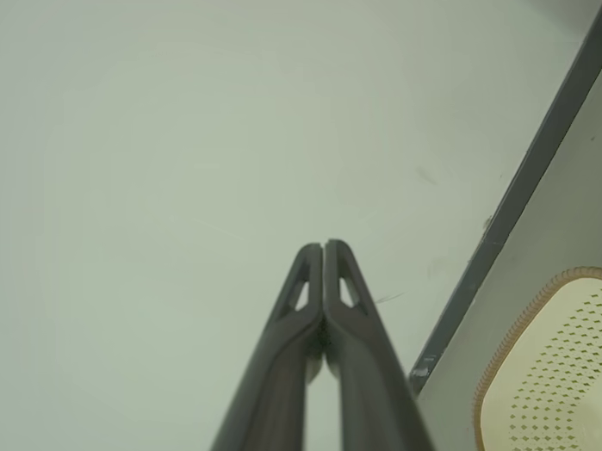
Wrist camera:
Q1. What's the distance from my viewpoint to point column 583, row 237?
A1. 58.1 cm

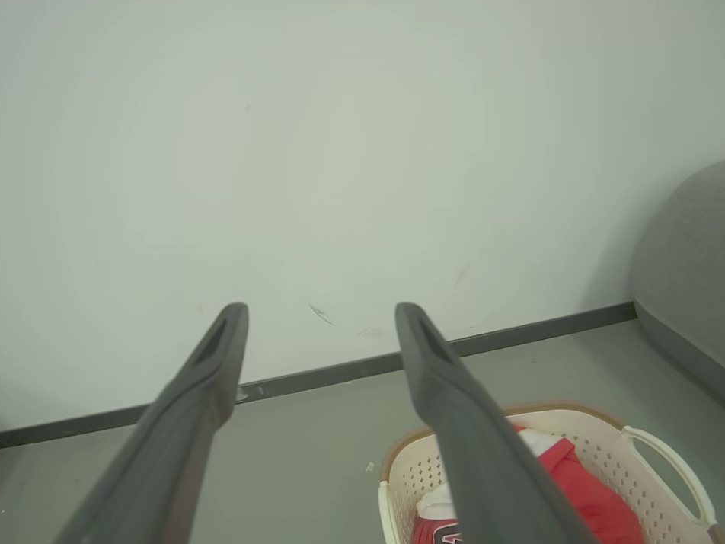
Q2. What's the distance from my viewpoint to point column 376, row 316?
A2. 69.9 cm

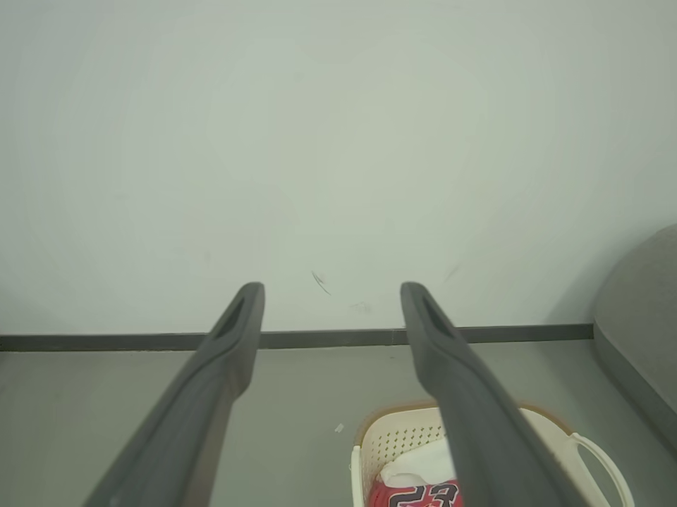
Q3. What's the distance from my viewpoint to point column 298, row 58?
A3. 45.9 cm

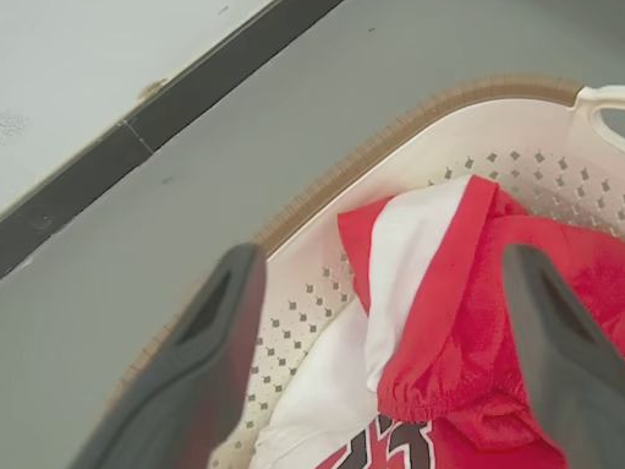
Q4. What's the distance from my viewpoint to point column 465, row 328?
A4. 28.2 cm

